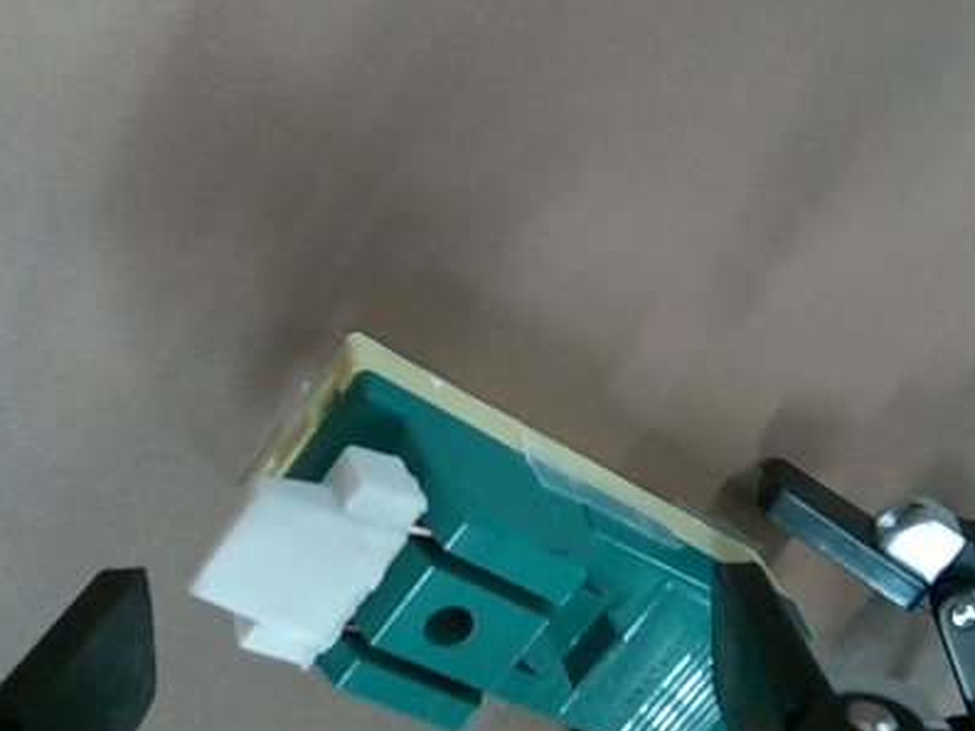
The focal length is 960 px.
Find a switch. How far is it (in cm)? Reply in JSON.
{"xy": [528, 614], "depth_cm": 16.8}
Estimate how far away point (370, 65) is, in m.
0.18
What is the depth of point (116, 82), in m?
0.17
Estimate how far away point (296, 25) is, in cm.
17.1
